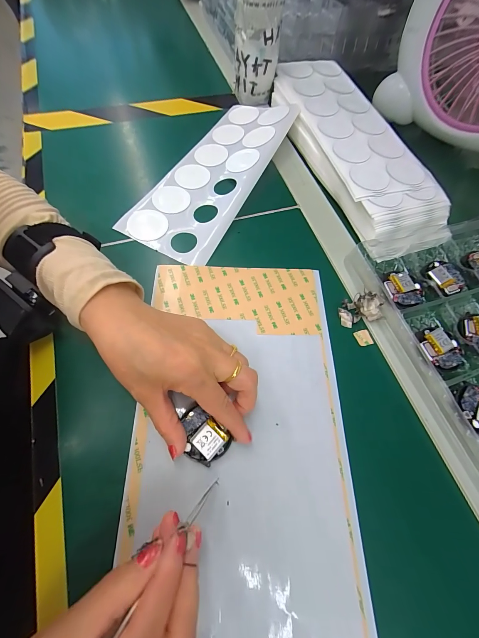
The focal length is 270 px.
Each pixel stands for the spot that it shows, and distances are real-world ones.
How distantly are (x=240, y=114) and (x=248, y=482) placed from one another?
458mm

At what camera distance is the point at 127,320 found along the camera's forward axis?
18.8 centimetres

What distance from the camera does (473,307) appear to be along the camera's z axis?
28.4 cm

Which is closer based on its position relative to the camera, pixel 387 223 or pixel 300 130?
pixel 387 223

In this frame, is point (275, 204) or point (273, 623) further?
point (275, 204)

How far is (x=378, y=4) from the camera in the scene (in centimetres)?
41.3

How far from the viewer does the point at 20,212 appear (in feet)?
0.702

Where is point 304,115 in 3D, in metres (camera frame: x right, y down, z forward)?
(0.086, -0.269, 0.360)

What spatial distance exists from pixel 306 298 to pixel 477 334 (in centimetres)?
17.0

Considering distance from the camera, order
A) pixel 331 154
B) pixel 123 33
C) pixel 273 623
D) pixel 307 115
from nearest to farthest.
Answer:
pixel 273 623, pixel 331 154, pixel 307 115, pixel 123 33

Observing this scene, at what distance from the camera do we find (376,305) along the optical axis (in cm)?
26.2

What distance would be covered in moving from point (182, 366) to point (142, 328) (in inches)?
1.55

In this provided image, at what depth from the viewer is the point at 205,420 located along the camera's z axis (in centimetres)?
21.5

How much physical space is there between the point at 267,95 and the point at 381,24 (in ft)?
0.715

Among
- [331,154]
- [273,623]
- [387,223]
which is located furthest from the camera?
[331,154]

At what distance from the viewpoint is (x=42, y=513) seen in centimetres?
18.8

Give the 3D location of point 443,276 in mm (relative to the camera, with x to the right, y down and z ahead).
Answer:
(217, -45, 291)

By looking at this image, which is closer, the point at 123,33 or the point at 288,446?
the point at 288,446

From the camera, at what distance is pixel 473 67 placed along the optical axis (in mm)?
342

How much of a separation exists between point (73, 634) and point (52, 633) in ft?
0.037

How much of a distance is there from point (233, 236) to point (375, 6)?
0.451m

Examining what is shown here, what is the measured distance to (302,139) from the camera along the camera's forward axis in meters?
0.367

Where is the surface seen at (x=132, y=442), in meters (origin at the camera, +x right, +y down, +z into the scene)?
(-0.083, 0.095, 0.211)
